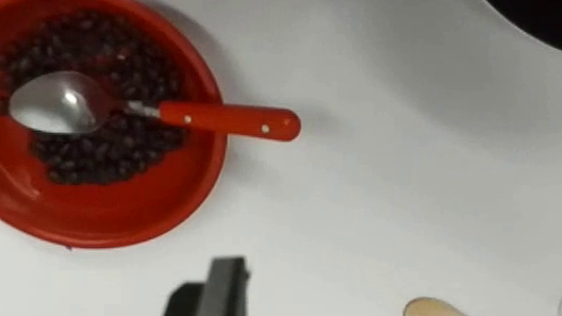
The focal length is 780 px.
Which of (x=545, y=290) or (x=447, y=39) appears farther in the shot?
(x=545, y=290)

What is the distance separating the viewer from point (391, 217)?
527 mm

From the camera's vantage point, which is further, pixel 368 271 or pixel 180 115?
pixel 368 271

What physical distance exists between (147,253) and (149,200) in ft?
0.248

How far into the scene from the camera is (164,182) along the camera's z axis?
0.481m

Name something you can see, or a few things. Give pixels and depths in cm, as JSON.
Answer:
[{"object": "spoon", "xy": [180, 117], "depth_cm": 42.7}]

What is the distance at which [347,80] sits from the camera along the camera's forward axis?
480mm

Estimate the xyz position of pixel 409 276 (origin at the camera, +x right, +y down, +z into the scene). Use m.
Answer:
(0.092, 0.085, 0.551)

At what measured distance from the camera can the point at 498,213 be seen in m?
0.525

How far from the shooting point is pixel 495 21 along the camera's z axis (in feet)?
1.509

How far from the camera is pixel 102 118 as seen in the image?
468 mm

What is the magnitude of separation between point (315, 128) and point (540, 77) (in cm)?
14.2

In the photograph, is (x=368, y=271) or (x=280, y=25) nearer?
(x=280, y=25)

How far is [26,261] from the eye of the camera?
1.803 ft

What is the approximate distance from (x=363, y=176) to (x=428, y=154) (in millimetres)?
44

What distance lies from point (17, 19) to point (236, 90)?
0.428 ft

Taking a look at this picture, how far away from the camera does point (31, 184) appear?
19.46 inches

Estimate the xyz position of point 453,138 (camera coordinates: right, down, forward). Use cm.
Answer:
(11.1, -1.2, 49.8)
